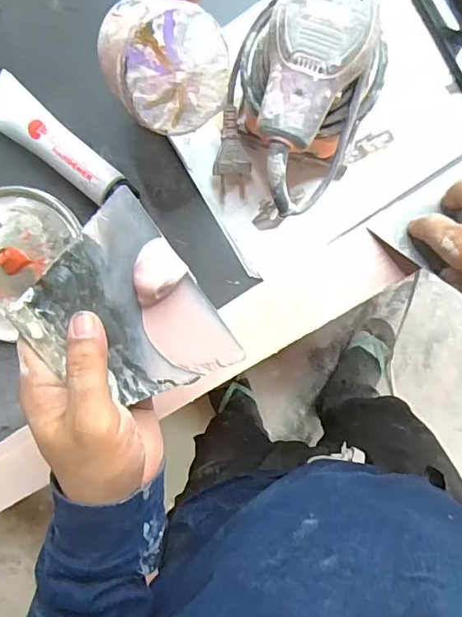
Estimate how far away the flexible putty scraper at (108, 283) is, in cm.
27.4
